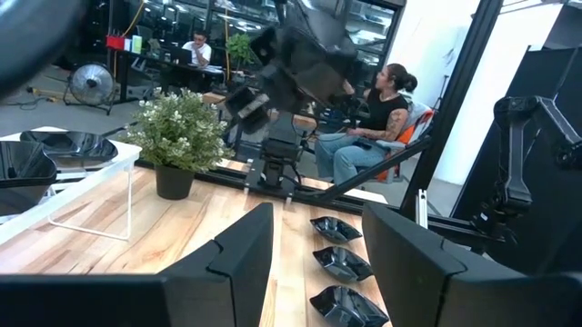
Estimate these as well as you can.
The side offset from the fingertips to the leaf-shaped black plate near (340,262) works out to 0.071 m to the right.
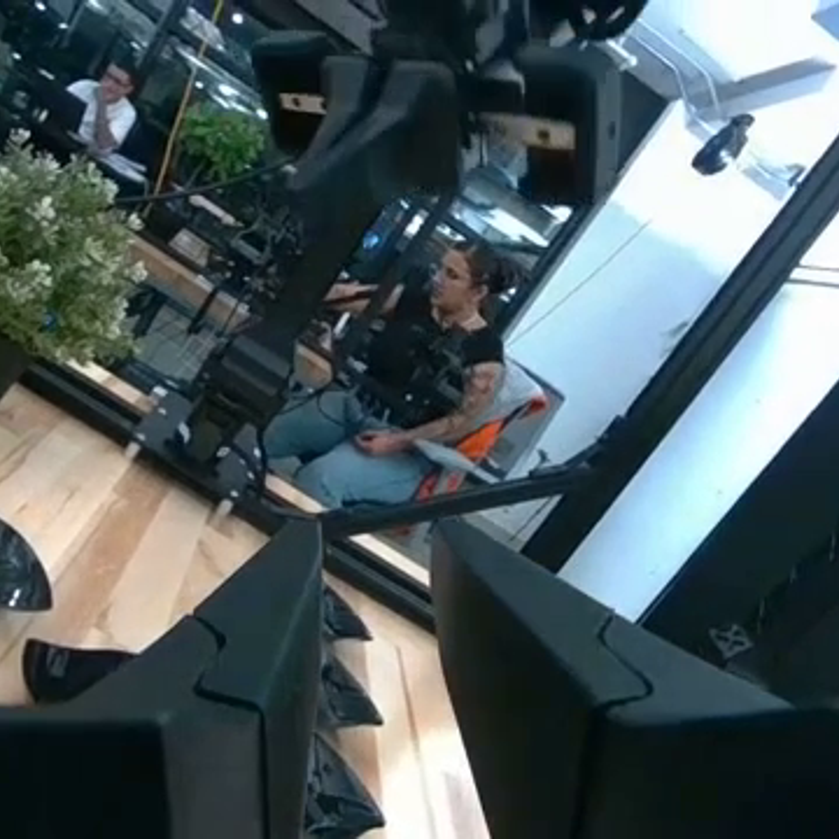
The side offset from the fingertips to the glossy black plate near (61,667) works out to 0.136 m to the left.
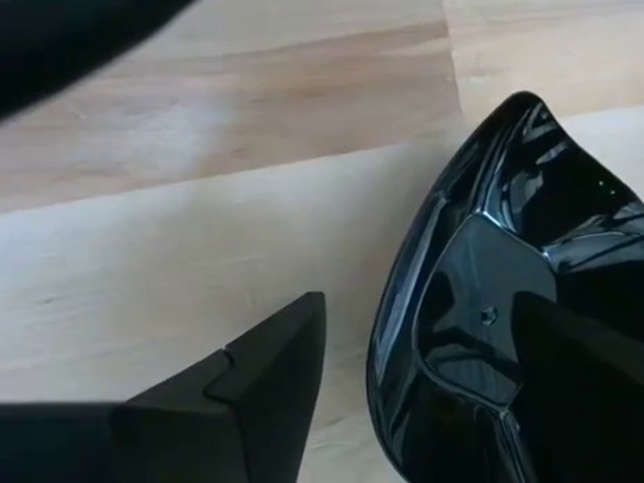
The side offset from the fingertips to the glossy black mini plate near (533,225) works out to 0.025 m to the right.
